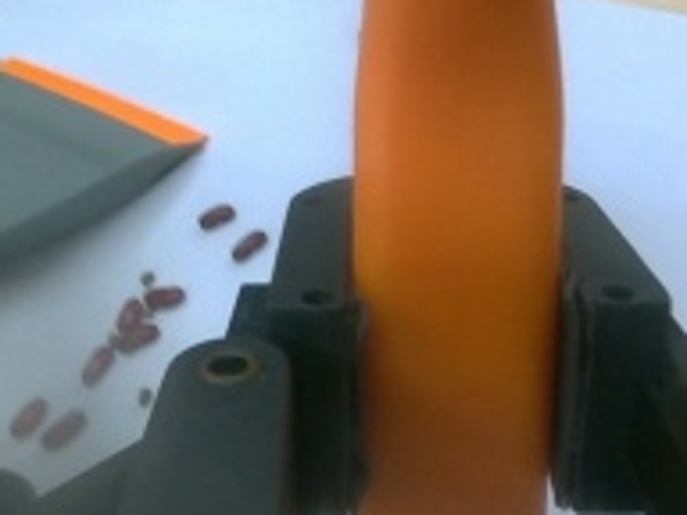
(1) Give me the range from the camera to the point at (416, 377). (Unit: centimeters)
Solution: 8.3 cm
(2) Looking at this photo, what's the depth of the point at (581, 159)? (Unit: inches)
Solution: 12.1 in
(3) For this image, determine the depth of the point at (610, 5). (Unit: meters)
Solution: 0.363 m
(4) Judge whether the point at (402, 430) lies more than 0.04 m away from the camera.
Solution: yes
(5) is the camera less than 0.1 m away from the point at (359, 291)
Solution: yes
